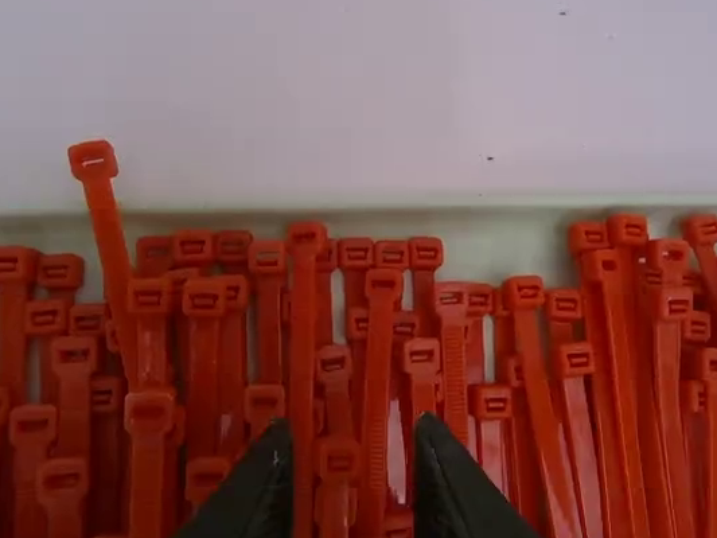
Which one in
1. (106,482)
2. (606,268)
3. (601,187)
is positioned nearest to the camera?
(106,482)

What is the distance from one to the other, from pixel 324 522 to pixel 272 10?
142mm

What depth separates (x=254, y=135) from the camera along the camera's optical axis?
14.8 cm

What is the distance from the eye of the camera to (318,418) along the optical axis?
0.407ft

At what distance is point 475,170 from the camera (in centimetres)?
15.6

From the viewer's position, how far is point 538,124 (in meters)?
0.163

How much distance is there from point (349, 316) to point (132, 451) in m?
0.056

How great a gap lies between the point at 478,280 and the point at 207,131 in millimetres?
86

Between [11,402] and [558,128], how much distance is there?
165mm

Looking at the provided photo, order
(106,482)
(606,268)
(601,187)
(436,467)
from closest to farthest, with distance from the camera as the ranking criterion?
1. (436,467)
2. (106,482)
3. (606,268)
4. (601,187)

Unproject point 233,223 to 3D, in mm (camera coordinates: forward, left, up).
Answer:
(133, 32, 12)

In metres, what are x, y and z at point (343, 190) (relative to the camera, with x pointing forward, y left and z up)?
(0.148, 0.004, 0.022)

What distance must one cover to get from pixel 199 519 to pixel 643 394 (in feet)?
0.380

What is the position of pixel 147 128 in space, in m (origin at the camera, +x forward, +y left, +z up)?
(0.143, 0.059, 0.039)

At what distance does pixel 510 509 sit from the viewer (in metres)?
0.063

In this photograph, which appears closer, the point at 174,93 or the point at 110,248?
the point at 110,248

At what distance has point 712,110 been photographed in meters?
0.174

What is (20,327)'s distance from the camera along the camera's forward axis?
0.391 feet

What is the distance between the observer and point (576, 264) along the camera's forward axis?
14.3cm

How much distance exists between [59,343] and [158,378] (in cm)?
2.4

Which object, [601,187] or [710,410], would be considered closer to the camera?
[710,410]

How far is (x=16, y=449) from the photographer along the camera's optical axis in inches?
4.38

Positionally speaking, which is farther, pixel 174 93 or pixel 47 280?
pixel 174 93
